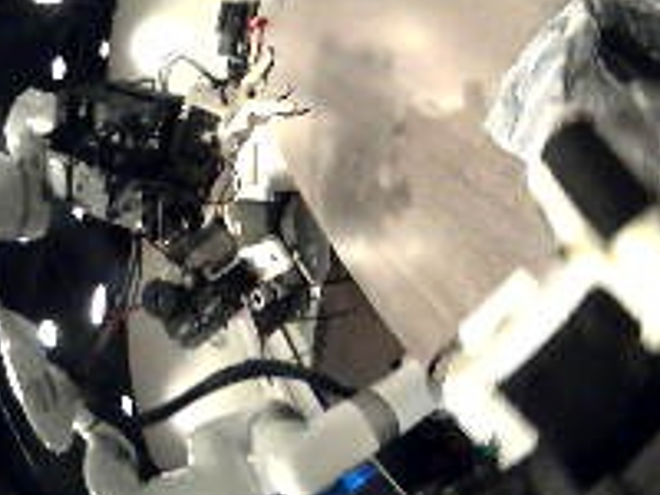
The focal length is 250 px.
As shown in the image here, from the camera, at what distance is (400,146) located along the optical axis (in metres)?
0.249

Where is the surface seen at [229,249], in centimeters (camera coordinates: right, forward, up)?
(-8.6, 21.6, -0.3)

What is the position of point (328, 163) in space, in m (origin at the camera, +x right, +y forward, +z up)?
(-0.007, 0.413, 0.141)

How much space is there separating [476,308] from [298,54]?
0.596 meters

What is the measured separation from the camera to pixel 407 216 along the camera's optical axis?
0.874ft

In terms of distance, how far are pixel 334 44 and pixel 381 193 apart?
26.9 centimetres

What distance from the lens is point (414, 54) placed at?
19.7 cm

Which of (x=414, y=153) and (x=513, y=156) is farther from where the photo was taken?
(x=414, y=153)

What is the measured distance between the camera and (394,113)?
0.245 meters

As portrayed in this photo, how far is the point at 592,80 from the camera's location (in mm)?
66

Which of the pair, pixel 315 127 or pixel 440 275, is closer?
pixel 440 275

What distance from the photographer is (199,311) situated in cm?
21.0

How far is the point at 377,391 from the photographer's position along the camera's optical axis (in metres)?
0.368

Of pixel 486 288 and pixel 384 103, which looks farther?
pixel 384 103

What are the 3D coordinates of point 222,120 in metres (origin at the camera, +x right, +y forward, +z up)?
(-0.081, 0.163, 0.085)

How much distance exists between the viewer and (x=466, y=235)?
201 millimetres

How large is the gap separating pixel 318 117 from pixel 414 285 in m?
0.333

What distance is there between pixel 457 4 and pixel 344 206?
30.6 cm

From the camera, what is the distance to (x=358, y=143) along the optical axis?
322 millimetres

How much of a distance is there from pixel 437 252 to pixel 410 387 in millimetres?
258

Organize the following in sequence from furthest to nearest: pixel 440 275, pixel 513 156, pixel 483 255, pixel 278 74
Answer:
pixel 278 74, pixel 440 275, pixel 483 255, pixel 513 156

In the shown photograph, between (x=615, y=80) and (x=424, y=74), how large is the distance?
176mm

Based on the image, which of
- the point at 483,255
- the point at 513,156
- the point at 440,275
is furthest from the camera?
the point at 440,275
